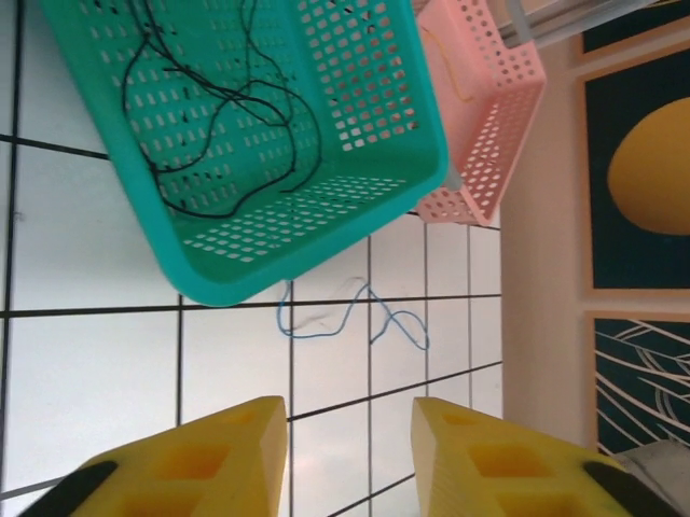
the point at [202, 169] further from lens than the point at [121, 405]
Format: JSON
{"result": true}

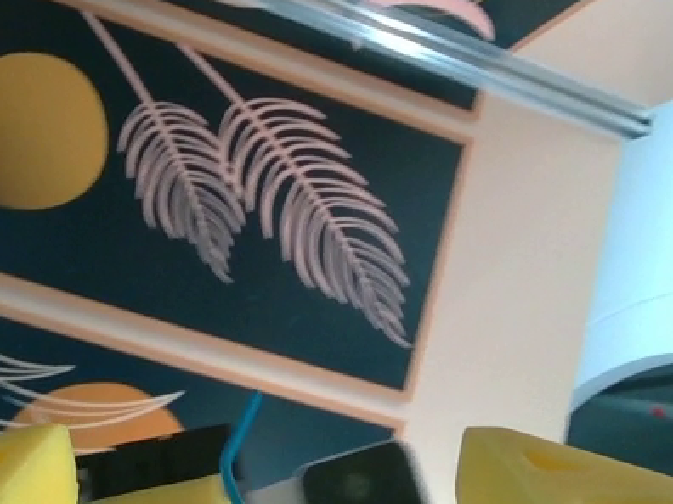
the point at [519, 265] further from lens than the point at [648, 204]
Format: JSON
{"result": false}

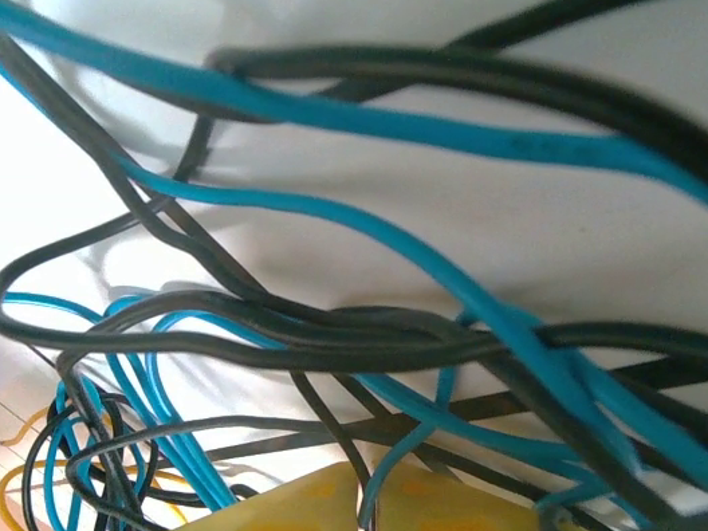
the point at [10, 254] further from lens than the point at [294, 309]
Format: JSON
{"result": true}

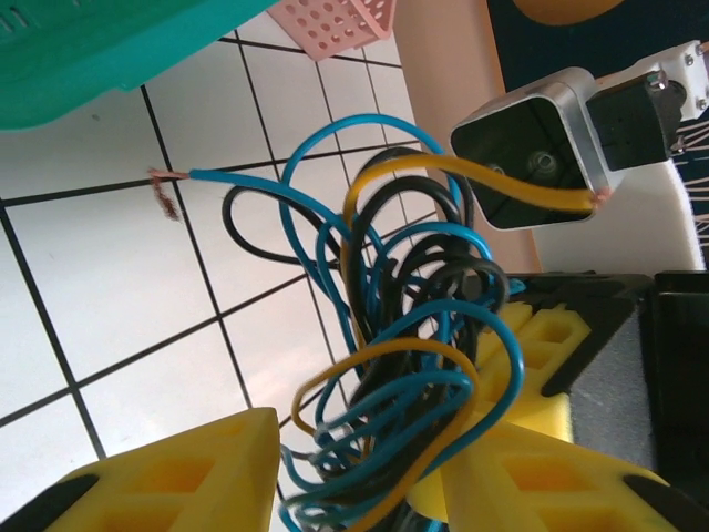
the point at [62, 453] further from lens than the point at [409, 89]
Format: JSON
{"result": false}

